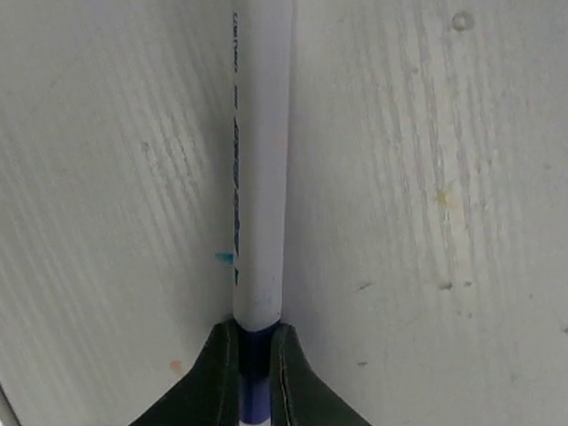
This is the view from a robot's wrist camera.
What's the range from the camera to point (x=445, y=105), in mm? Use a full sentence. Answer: From the viewpoint of this photo, point (x=445, y=105) is 130 millimetres away.
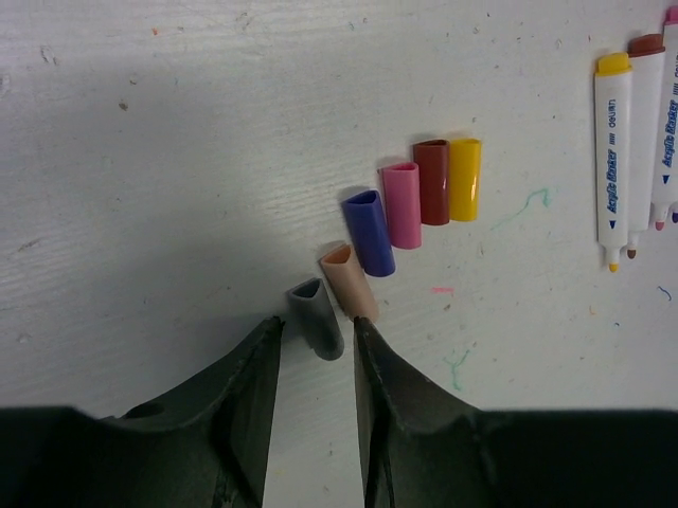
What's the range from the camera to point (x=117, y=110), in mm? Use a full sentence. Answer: From the viewpoint of this photo, point (x=117, y=110) is 109 millimetres away.
